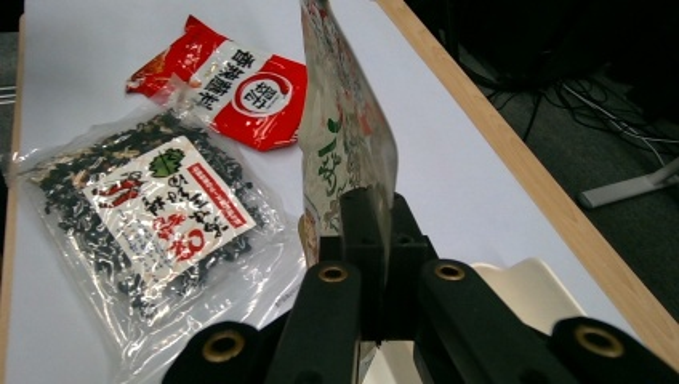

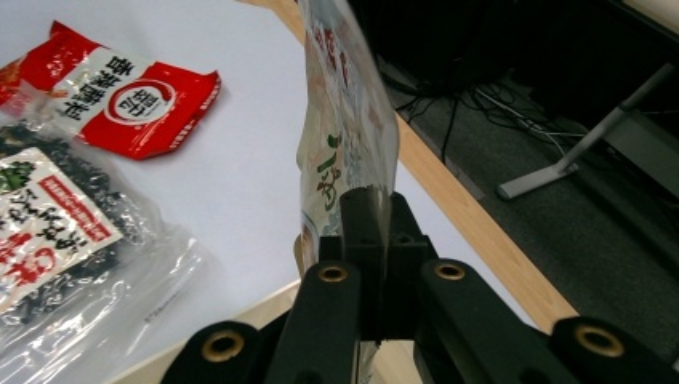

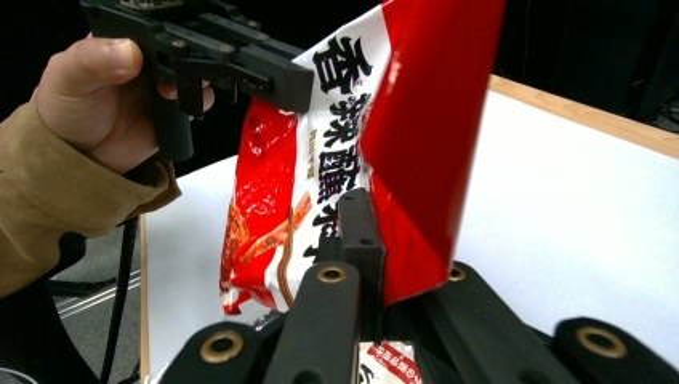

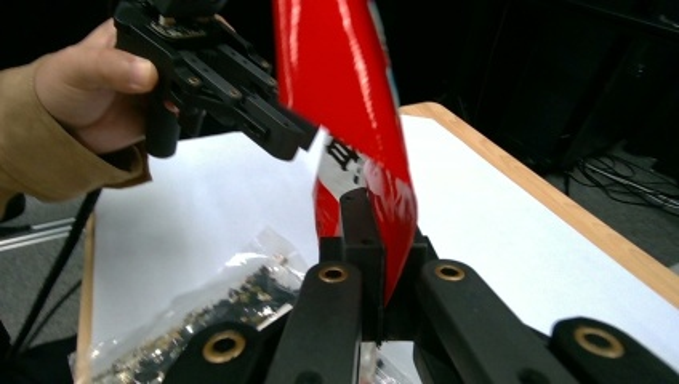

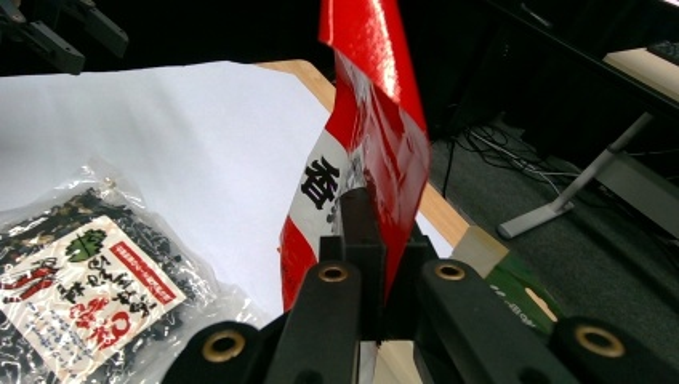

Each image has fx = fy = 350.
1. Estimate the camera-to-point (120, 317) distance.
0.286 metres.
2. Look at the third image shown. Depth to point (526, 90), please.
0.526 metres.
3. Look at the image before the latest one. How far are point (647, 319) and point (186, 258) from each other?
0.451 metres.
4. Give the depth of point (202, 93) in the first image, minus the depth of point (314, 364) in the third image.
0.366 metres.
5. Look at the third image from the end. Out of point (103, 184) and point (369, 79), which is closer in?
Point (369, 79).
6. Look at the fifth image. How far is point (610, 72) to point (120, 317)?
1.124 metres.
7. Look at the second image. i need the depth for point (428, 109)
1.705 metres.
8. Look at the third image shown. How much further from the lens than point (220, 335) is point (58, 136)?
0.168 metres.
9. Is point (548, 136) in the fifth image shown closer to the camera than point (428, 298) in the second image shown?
No.
